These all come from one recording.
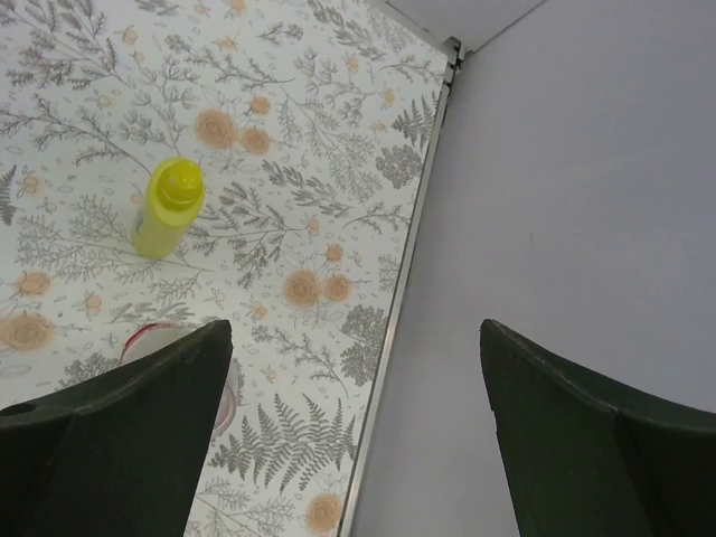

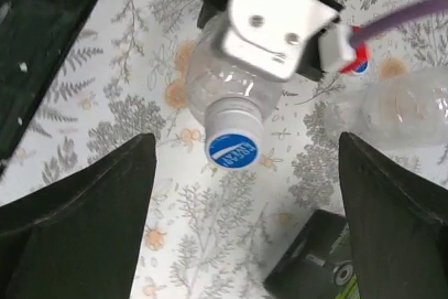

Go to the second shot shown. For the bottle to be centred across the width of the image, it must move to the left.
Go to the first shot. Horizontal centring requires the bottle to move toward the right.
